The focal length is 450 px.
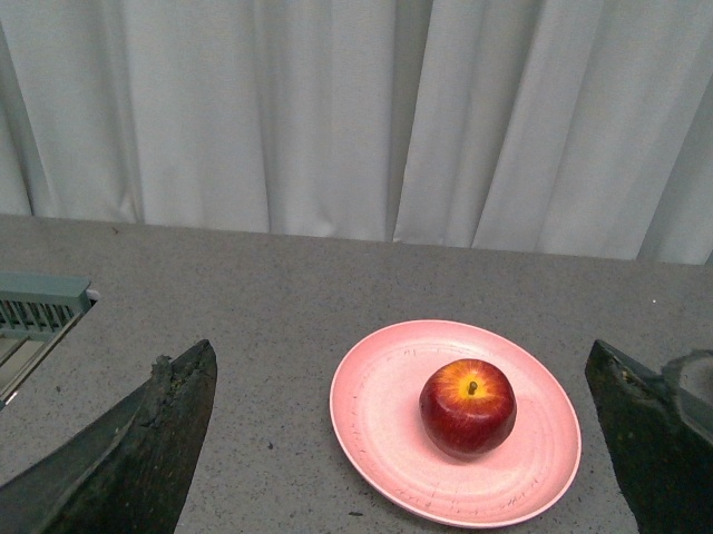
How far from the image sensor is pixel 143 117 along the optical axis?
63.8 centimetres

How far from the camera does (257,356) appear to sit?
490 mm

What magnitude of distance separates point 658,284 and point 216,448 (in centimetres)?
64.9

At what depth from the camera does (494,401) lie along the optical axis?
35.7 centimetres

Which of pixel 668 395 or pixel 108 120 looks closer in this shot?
pixel 668 395

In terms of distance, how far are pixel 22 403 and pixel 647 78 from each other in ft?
2.637

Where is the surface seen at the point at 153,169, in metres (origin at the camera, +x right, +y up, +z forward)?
(-0.313, 0.161, 0.684)

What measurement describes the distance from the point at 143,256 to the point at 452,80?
1.649 ft

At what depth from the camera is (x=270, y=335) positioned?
20.46 inches

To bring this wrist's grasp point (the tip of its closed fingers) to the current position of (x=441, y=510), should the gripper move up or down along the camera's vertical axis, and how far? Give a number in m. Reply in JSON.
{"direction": "down", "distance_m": 0.167}

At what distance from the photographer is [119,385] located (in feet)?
1.474

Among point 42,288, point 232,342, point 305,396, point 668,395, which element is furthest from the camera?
point 42,288

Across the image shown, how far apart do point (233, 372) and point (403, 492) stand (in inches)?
8.44

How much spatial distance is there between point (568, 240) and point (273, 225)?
474 mm

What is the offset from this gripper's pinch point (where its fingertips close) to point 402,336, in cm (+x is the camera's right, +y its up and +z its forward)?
(4.2, -5.2, 39.3)

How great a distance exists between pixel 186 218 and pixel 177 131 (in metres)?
0.144

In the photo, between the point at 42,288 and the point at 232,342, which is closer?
the point at 232,342

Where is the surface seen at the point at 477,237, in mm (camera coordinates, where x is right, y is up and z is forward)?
(192, 57, 703)

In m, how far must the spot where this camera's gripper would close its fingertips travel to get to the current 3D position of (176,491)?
0.053

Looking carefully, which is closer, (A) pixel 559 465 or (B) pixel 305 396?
(A) pixel 559 465

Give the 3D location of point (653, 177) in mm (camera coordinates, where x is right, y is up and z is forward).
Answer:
(427, 138, 633)

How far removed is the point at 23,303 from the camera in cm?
57.7

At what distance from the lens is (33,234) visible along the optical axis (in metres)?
0.700

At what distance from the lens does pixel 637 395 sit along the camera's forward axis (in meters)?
0.082

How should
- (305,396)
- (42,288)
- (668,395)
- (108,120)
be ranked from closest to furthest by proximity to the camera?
(668,395), (305,396), (42,288), (108,120)

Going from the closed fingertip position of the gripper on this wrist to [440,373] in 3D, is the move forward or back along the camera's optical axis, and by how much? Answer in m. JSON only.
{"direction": "forward", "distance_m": 0.281}

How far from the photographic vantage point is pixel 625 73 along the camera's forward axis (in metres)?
0.563
